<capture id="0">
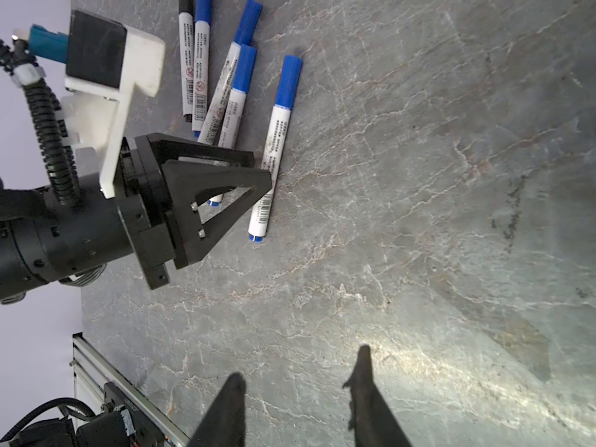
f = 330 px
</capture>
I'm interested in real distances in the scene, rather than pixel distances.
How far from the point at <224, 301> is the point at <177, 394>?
16.1 centimeters
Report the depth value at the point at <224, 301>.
32.6 centimeters
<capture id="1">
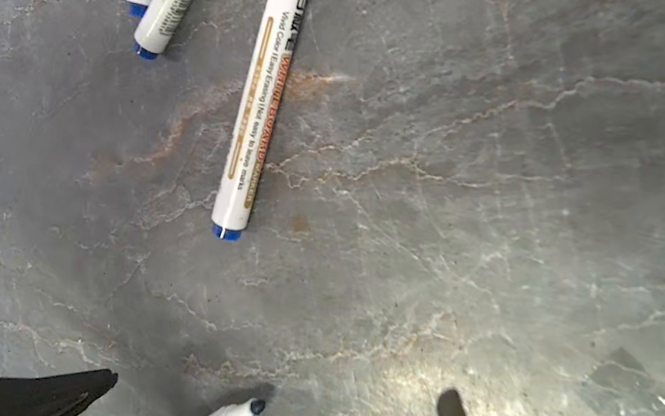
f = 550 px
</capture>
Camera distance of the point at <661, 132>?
13.4 centimeters
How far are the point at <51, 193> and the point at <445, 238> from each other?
25.6 centimeters
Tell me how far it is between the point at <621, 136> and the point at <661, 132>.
0.9 centimeters
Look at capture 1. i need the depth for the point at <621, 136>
14.0 centimeters
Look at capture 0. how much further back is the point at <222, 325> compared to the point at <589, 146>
19.4 centimeters
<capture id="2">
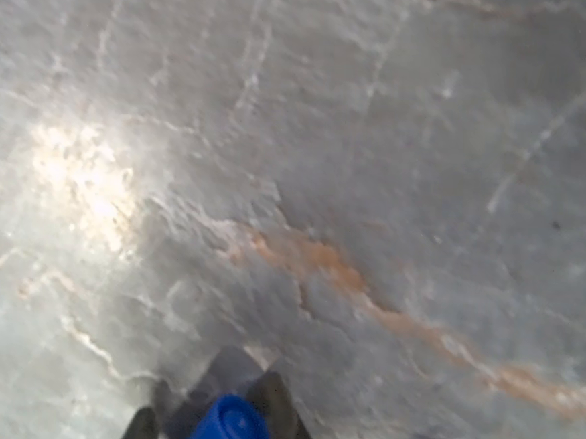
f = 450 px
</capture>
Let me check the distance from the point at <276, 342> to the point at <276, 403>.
1.2 centimeters
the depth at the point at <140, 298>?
8.7 centimeters
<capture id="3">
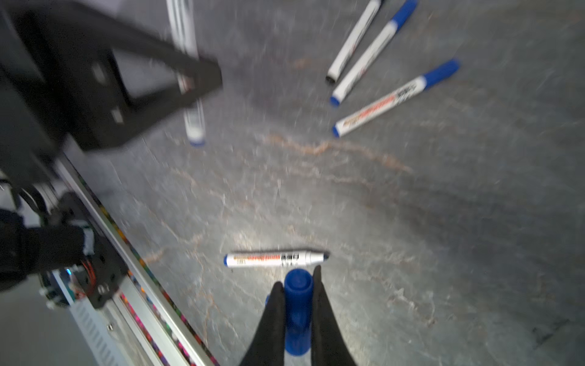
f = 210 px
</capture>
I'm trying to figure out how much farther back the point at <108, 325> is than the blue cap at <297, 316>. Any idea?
21.2 centimeters
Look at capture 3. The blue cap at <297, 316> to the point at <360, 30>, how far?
27.7 centimeters
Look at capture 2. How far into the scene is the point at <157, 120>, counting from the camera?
7.3 centimeters
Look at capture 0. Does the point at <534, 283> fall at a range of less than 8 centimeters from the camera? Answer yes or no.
no
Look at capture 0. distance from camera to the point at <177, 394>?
40.4 centimeters
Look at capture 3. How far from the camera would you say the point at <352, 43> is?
24.2 centimeters
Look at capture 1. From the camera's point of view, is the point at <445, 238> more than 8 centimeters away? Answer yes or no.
yes
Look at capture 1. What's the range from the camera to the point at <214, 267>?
24.3 centimeters
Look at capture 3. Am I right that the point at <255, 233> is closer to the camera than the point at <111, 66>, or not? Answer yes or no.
no
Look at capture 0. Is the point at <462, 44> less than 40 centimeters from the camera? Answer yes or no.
yes
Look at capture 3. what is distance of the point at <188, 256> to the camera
27.7 centimeters
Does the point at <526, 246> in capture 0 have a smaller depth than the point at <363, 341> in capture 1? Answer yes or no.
yes
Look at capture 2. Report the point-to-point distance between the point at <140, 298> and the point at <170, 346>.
1.2 centimeters
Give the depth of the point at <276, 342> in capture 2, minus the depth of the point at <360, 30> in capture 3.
-14.9 centimeters
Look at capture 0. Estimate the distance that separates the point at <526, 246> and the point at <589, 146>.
4.7 centimeters
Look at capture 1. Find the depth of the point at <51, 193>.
32.9 centimeters
